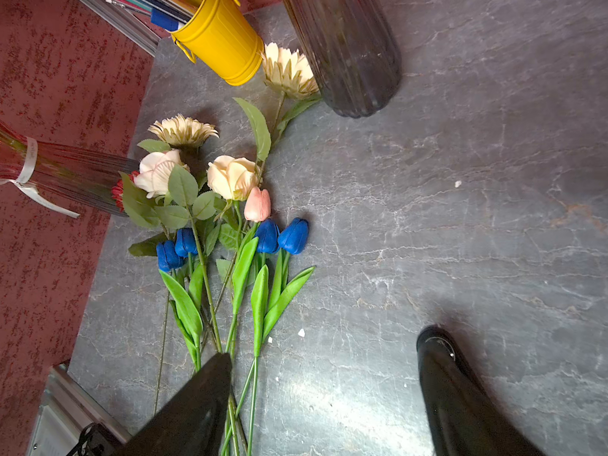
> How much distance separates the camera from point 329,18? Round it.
That's 21 cm.
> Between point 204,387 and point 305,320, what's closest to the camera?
I'd say point 204,387.
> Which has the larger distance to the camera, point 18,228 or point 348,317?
It would be point 18,228.
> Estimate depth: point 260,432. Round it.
Its depth is about 33 cm.
